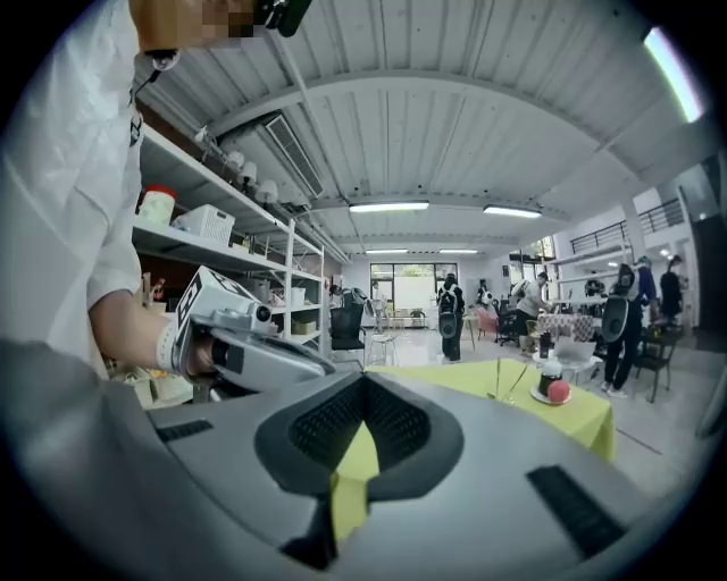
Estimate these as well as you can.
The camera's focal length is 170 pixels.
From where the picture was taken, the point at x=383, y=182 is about 2.17 meters away.
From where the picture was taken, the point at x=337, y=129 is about 1.33 meters away.
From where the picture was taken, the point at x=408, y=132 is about 1.33 meters away.
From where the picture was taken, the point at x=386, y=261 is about 4.72 meters away.
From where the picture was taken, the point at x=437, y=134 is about 1.31 meters away.
